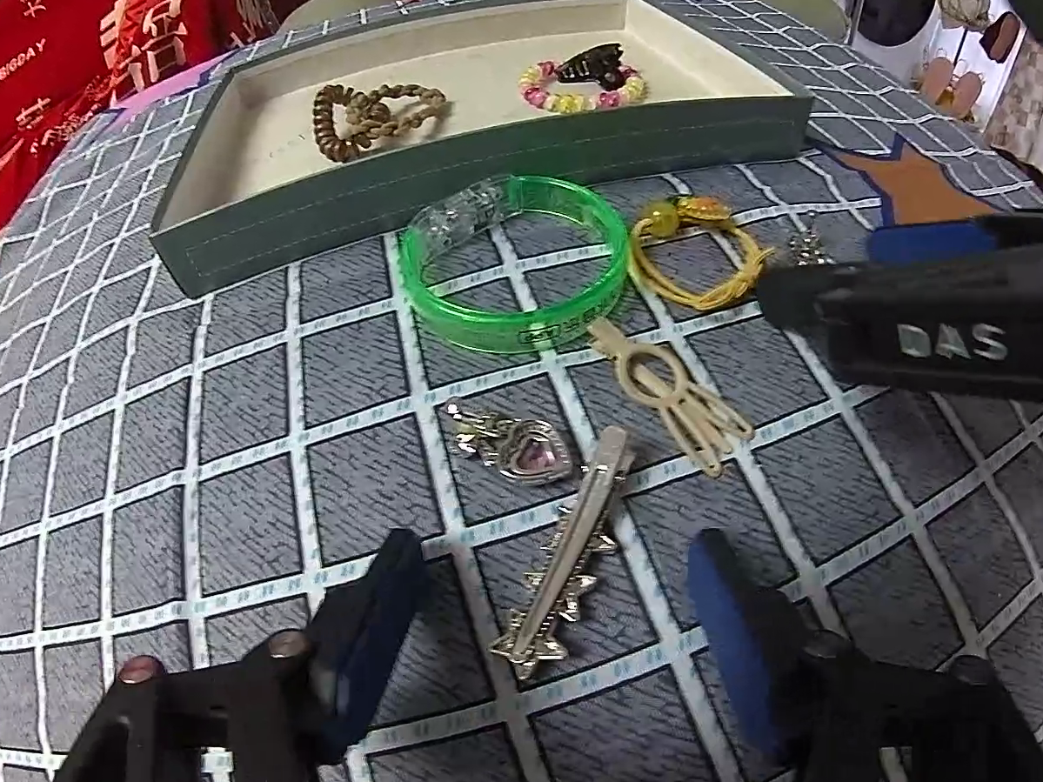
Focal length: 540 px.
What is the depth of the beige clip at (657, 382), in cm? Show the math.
Physical span ≈ 5.3 cm
Endpoints: (593, 322), (730, 451)
Span in the image = √((730 − 593)² + (451 − 322)²) = 188 px
Depth = focal length × physical span / span in the image = 540 × 5.3 / 188 = 15.2 cm
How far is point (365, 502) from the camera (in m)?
0.133
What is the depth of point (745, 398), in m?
0.149
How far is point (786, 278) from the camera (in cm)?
14.7
